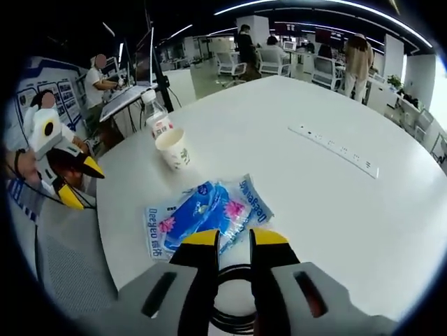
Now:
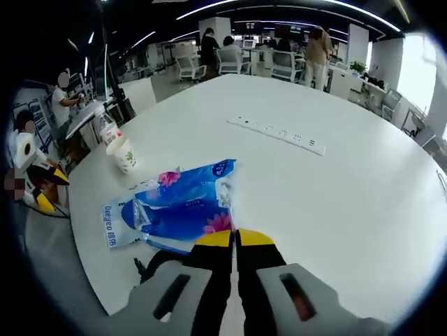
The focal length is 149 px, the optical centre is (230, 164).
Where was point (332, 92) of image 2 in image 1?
[370, 105]
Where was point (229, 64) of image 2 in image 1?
[270, 64]
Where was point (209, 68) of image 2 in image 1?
[248, 66]
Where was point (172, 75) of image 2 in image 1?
[209, 69]
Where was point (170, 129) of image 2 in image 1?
[226, 128]
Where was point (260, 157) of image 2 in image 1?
[327, 174]
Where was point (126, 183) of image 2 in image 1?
[175, 183]
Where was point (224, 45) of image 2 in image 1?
[267, 44]
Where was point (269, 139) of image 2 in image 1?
[332, 155]
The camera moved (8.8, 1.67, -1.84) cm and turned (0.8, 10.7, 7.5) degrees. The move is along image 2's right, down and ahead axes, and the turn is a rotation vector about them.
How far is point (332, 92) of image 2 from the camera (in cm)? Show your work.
Same point in image 1: (370, 105)
Lens distortion: too large to triangulate
Estimated depth: about 206.2 cm
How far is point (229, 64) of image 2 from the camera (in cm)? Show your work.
Same point in image 1: (270, 64)
Lens distortion: too large to triangulate
Estimated depth: about 247.6 cm
